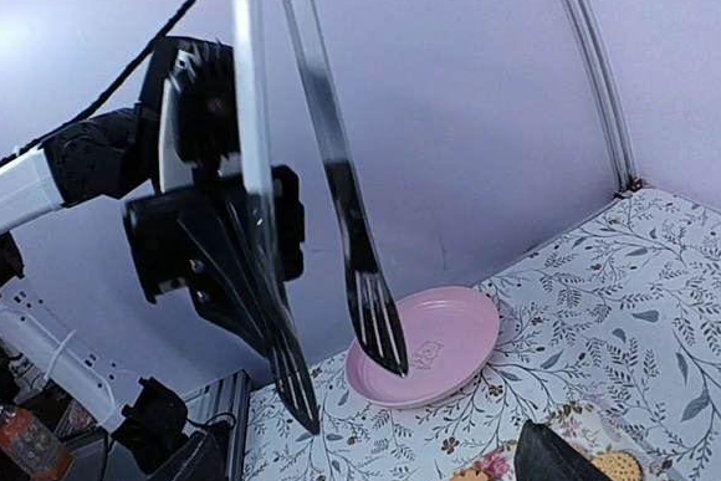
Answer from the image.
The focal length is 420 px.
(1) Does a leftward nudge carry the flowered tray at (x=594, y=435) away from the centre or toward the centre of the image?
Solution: toward the centre
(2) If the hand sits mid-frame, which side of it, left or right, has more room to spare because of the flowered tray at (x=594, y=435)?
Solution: left
